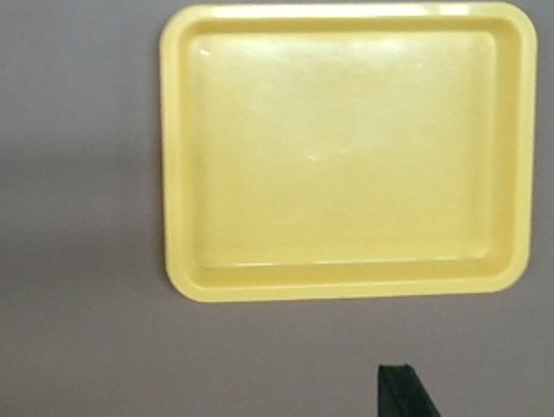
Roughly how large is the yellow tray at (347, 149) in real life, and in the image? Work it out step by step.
Real size ≈ 33.5 cm
Opposite edges: (163, 154), (534, 150)
Apparent size = √((534 - 163)² + (154 - 150)²) = 371 px
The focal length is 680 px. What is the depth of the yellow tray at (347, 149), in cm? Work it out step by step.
Distance = focal length × real size / apparent size = 680 × 33.5 / 371 = 61.4 cm
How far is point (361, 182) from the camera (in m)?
0.630
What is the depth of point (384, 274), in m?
0.624
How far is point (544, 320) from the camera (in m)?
0.653
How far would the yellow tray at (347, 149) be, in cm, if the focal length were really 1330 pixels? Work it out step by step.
Distance = focal length × real size / apparent size = 1330 × 33.5 / 371 = 120.1 cm
